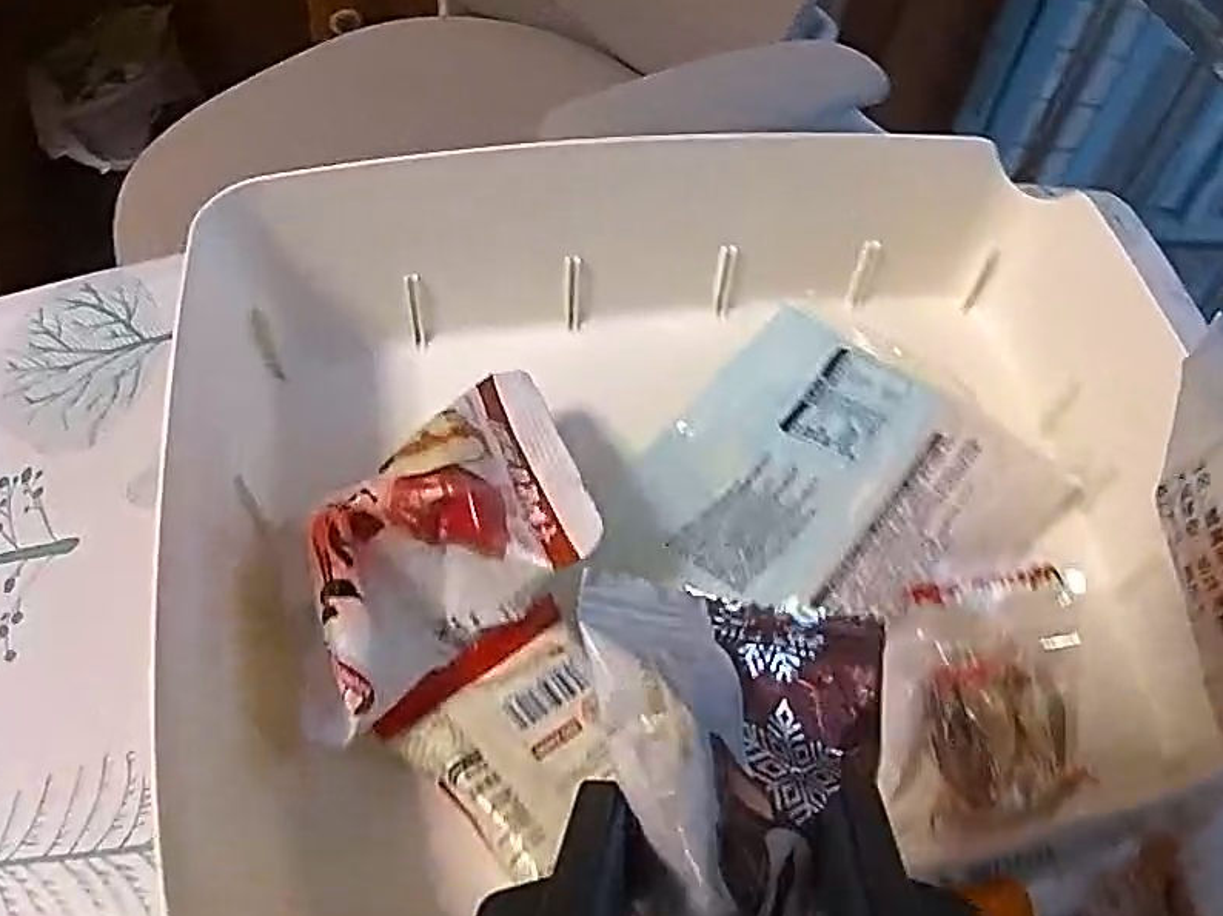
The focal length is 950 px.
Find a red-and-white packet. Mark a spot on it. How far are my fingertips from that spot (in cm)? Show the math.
Where the fingertips would meet: at (711, 824), depth ≈ 13.1 cm
Red-and-white packet: at (430, 564), depth ≈ 25.1 cm
Ahead = object depth - fingertip depth = 25.1 - 13.1 = 12.0 cm
Right of the fingertips ≈ -7.7 cm
Down from the fingertips ≈ -3.8 cm
Distance = √(ahead² + right² + down²) = √(12.0² + (-7.7)² + (-3.8)²) = 14.8 cm
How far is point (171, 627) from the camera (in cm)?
19.7
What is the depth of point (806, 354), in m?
0.335
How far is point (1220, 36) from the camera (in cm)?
49.0
